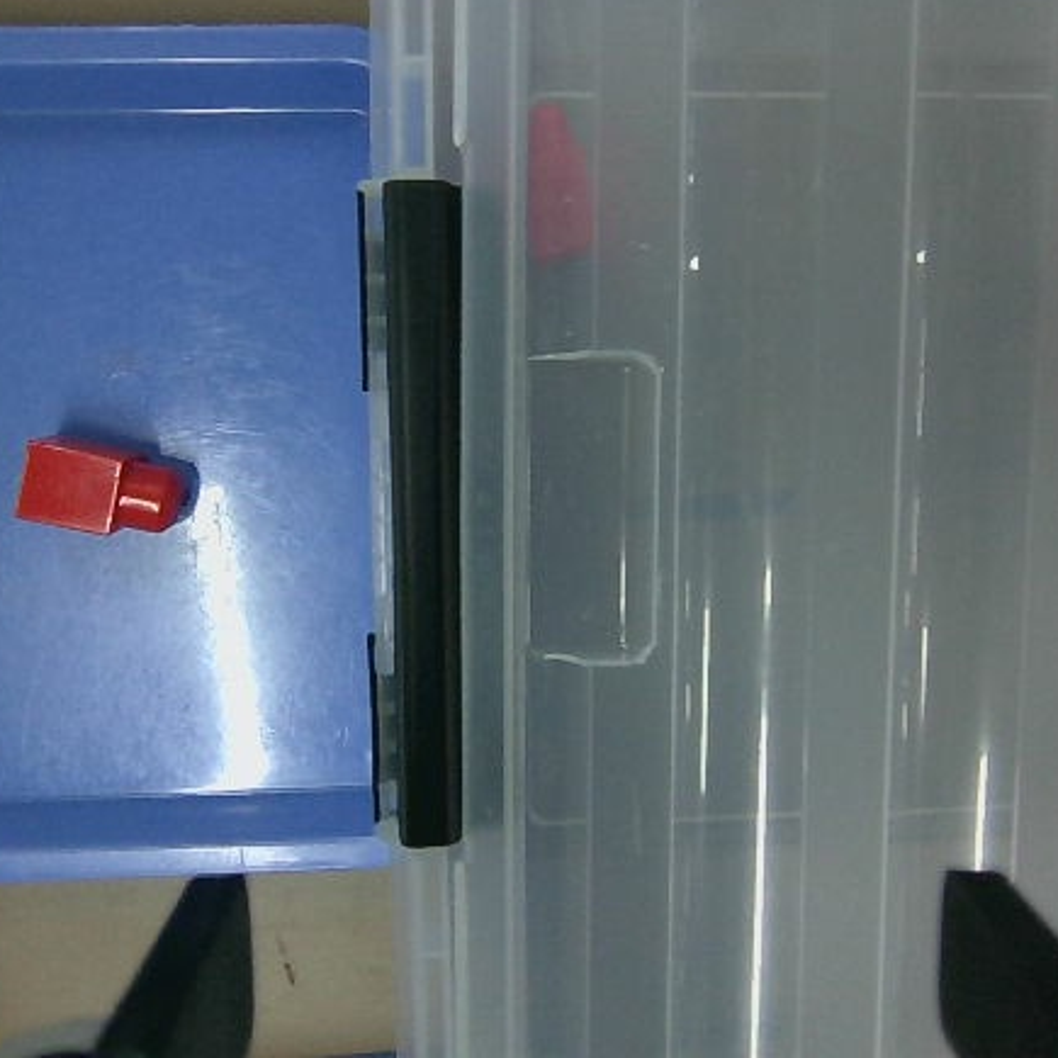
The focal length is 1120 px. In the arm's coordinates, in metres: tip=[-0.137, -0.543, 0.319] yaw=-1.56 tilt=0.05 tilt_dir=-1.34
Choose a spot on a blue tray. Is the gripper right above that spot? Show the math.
Blue tray: pixel (18, 237)
Spot straight below the gripper: (509, 544)
Offset right in the image ≈ -0.197 m
Offset up in the image ≈ 0.128 m
Image right, in the arm's axes = (cos(yaw), sin(yaw)) = (cos(-1.56), sin(-1.56)) = (0.011, -1.000)
Image up, in the arm's axes = (-sin(yaw), cos(yaw)) = (1.000, 0.011)
Move = offset right · image right + offset up · image up = -0.197 · (0.011, -1.000) + 0.128 · (1.000, 0.011) = (0.126, 0.198) m
Target = tip + move = (-0.137, -0.543) + (0.126, 0.198) = (-0.011, -0.345) m
Distance to move = √(0.126² + 0.198²) = 0.235 m
Lined up (within 0.02 m)? 0.235 ≥ 0.02, so no
